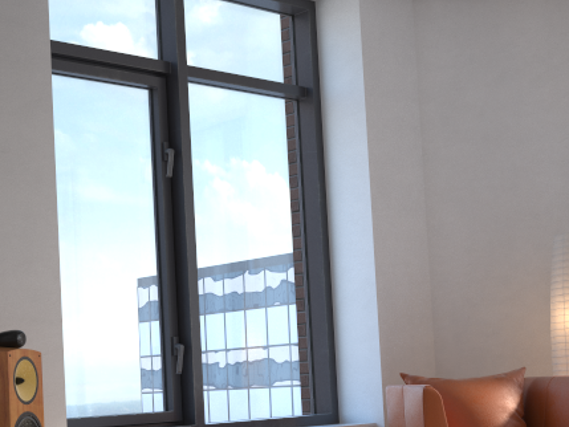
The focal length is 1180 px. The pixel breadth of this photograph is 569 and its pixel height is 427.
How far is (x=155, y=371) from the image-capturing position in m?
5.84

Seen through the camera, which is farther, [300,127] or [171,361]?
[300,127]

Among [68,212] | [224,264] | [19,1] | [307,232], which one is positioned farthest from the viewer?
[307,232]

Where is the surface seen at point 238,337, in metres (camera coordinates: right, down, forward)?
(-0.25, 0.66, 6.23)

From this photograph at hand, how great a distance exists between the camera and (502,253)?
261 inches

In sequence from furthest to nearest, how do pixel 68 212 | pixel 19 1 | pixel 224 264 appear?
pixel 224 264 → pixel 68 212 → pixel 19 1

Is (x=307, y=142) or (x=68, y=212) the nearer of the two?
(x=68, y=212)

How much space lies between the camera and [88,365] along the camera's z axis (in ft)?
18.3

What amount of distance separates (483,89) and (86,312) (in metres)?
2.65

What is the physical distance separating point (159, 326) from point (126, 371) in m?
0.31

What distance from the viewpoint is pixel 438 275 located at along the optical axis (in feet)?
21.8

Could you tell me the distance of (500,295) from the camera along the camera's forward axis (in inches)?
260

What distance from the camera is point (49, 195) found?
505 centimetres

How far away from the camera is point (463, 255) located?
6.65m

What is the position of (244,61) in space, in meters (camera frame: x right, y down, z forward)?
(-0.22, -0.83, 6.55)

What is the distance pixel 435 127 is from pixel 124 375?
2.33 meters

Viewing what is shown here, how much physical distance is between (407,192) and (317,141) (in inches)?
23.0

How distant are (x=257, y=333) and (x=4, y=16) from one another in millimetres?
2203

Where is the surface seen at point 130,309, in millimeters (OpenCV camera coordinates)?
(-756, 475, 5799)

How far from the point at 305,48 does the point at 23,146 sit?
7.37ft

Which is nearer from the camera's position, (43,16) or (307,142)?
(43,16)

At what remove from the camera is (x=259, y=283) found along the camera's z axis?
639cm

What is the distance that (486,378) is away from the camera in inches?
227
